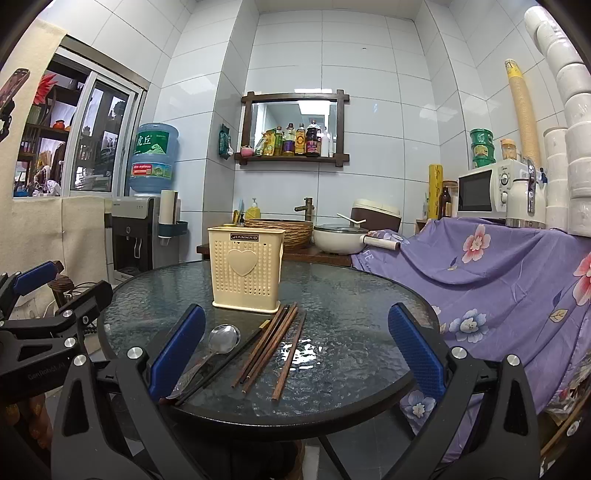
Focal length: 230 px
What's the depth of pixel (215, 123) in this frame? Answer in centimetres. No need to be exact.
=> 118 centimetres.
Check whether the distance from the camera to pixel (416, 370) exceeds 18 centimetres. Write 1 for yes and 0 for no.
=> 0
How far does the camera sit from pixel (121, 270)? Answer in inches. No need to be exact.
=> 39 inches.
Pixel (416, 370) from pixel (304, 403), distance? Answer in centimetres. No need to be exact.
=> 17 centimetres.
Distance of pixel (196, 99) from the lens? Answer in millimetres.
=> 1128 millimetres.
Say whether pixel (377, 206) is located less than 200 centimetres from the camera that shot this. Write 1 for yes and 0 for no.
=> 1
